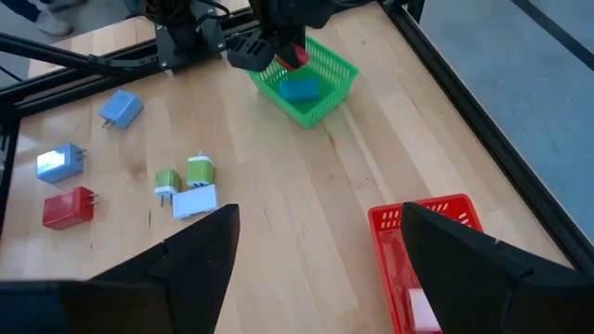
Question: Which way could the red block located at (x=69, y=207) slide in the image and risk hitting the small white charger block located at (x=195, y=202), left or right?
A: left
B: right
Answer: B: right

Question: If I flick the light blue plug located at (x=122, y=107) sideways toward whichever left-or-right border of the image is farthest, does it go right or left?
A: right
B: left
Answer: A: right

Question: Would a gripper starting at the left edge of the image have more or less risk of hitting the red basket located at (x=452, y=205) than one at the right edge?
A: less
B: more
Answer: A: less

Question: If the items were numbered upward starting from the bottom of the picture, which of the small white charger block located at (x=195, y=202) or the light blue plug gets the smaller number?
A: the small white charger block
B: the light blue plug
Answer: A: the small white charger block

